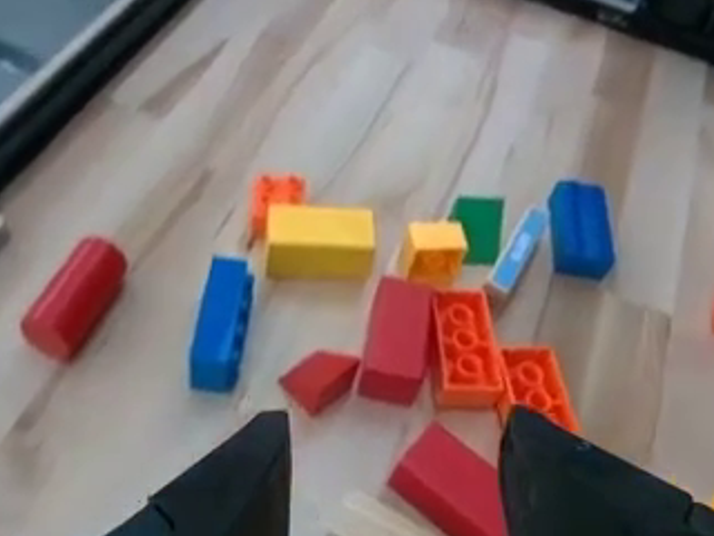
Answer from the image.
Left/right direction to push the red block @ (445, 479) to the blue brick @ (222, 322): left.
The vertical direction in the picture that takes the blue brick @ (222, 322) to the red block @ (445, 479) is down.
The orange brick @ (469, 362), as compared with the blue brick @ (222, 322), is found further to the right in the image.
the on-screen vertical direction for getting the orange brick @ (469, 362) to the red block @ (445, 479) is down
